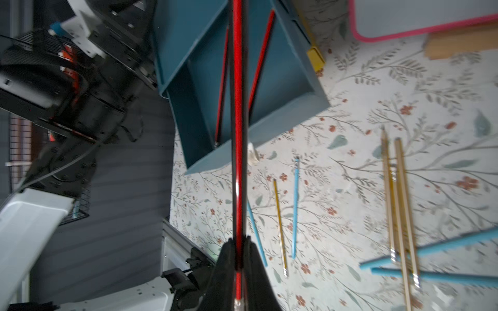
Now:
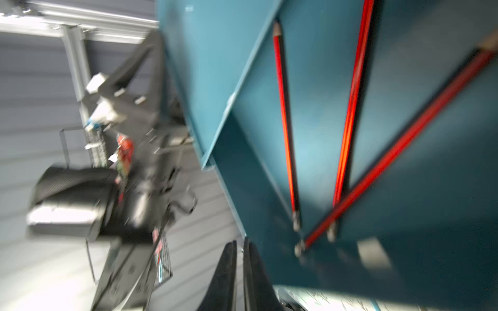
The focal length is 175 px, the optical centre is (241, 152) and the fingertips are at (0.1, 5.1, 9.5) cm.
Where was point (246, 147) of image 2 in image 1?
[193, 94]
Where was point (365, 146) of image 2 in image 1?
[261, 97]
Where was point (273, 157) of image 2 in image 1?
[208, 109]
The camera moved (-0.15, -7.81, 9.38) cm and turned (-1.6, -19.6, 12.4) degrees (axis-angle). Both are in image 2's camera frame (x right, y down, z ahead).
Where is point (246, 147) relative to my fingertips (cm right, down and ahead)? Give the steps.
Same point in image 1: (193, 94)
Lens distortion: small, but non-square pixels can throw off triangulation
Estimated depth ≈ 21.6 cm
Right of the camera = (x - centre x) · depth / focal length = (246 - 241) · 21.6 / 175 = 0.6 cm
Down from the camera = (y - centre y) · depth / focal length = (147 - 152) · 21.6 / 175 = -0.6 cm
Offset = (right, down, depth) - fingertips = (0.6, -0.6, 21.6) - (0.1, 5.1, 9.5) = (0.5, -5.7, 12.1) cm
Would the fingertips close on that exact spot? no
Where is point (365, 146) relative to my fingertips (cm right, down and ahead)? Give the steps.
Same point in image 1: (261, 97)
Lens distortion: small, but non-square pixels can throw off triangulation
Estimated depth ≈ 12.0 cm
Right of the camera = (x - centre x) · depth / focal length = (365 - 241) · 12.0 / 175 = 8.5 cm
Down from the camera = (y - centre y) · depth / focal length = (146 - 152) · 12.0 / 175 = -0.4 cm
Offset = (right, down, depth) - fingertips = (8.5, -0.4, 12.0) - (0.1, 5.1, 9.5) = (8.4, -5.5, 2.5) cm
Would the fingertips close on that exact spot? no
